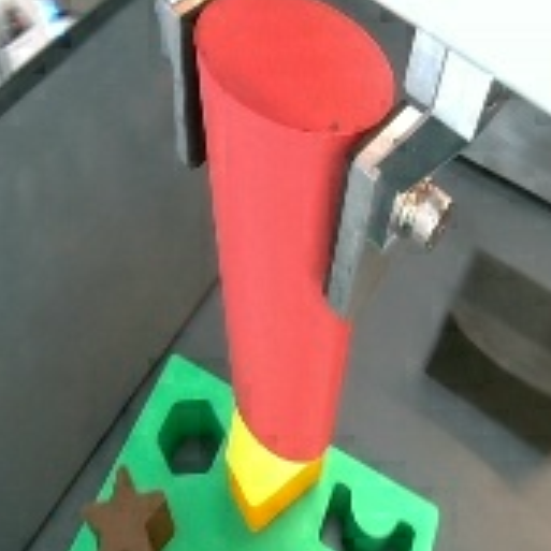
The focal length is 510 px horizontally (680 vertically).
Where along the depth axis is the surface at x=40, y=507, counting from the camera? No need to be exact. roughly 0.39 metres
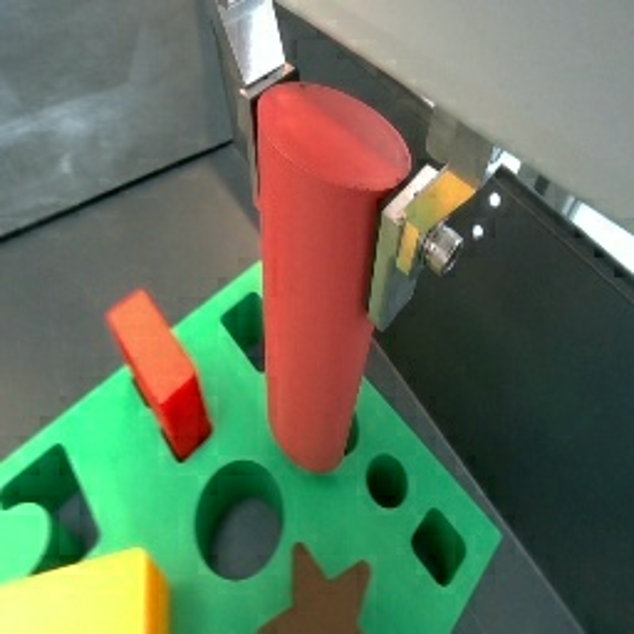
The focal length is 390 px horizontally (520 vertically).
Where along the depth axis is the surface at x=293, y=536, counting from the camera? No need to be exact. roughly 0.22 metres
